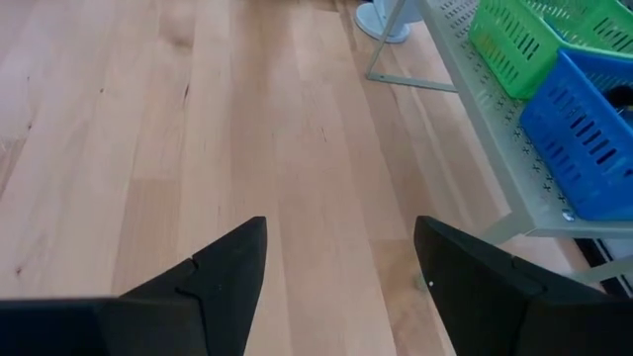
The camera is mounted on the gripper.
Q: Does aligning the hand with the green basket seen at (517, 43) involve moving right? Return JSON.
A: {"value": true}
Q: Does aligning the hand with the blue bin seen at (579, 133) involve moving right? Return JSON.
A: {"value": true}
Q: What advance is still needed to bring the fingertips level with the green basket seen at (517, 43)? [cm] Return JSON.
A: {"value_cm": 18.1}
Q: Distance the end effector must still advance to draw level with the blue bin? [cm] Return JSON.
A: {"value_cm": 10.6}
